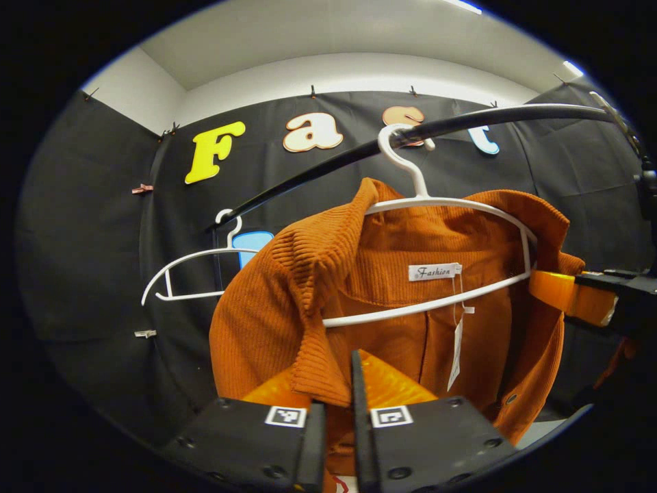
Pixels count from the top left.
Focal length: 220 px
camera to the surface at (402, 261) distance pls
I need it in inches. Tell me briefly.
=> Close to 7.2 in.
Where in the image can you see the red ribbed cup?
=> I don't see a red ribbed cup.
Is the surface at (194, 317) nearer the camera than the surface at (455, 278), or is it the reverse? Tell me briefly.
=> The surface at (455, 278) is nearer.
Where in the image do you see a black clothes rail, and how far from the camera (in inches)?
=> (483, 118), 5.1 in
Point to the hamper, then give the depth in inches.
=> No hamper in view, so I can't say.
